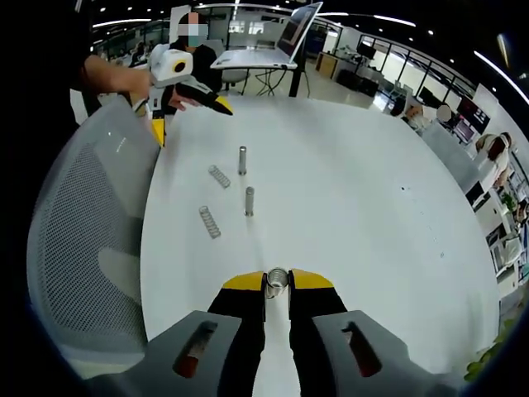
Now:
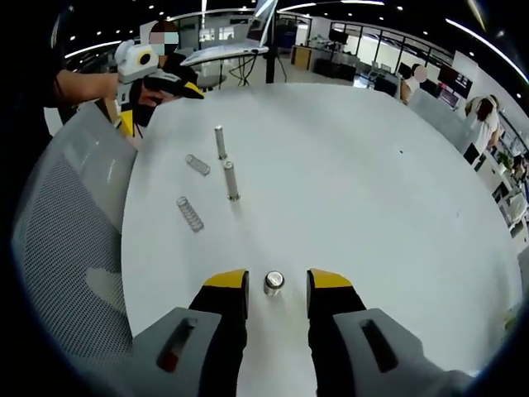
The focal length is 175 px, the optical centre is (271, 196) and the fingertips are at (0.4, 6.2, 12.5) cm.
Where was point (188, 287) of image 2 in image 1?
[202, 285]
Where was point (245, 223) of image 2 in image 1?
[256, 237]
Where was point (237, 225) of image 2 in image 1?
[250, 238]
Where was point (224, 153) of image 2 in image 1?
[244, 169]
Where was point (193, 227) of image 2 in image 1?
[211, 234]
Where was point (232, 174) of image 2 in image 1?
[251, 198]
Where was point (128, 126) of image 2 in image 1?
[158, 135]
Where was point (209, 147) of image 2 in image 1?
[231, 161]
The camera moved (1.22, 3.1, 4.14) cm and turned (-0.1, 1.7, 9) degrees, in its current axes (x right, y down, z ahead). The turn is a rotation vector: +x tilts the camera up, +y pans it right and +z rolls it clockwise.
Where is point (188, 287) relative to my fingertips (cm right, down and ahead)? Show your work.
In image 1: (202, 285)
Lens distortion: too large to triangulate
Depth ≈ 15.5 cm
Right of the camera ≈ -9.0 cm
Down from the camera ≈ 9.8 cm
Offset = (right, down, depth) - fingertips = (-9.0, 9.8, 15.5) - (0.4, 6.2, 12.5) = (-9.4, 3.6, 3.0) cm
If I closed now, would that point be between the fingertips? no
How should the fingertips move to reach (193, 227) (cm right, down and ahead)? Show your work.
In image 1: (211, 234)
Lens distortion: too large to triangulate
Depth ≈ 20.0 cm
Right of the camera ≈ -9.6 cm
Down from the camera ≈ 3.9 cm
Offset = (right, down, depth) - fingertips = (-9.6, 3.9, 20.0) - (0.4, 6.2, 12.5) = (-10.0, -2.3, 7.5) cm
If I closed now, would that point be between the fingertips? no
